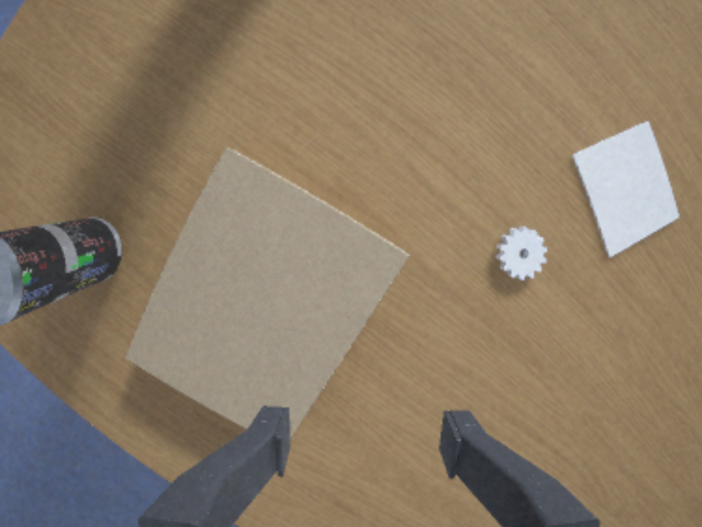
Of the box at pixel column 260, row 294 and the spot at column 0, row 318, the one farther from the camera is the box at pixel column 260, row 294.
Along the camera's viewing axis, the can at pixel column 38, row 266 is 204 mm out.
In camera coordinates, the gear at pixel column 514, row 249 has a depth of 316 mm.
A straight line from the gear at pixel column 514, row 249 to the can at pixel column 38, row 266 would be 323 mm long.
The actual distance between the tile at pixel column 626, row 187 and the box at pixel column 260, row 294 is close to 310 mm.
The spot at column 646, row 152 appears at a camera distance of 312 mm.
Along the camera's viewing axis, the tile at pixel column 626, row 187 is 316 mm out.
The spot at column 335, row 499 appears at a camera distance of 356 mm.
